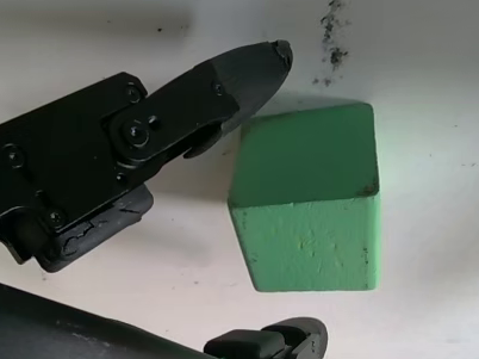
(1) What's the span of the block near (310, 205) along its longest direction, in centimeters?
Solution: around 6.7 cm
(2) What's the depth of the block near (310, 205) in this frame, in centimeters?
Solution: around 14.5 cm
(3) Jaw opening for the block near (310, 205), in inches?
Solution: around 1.9 in
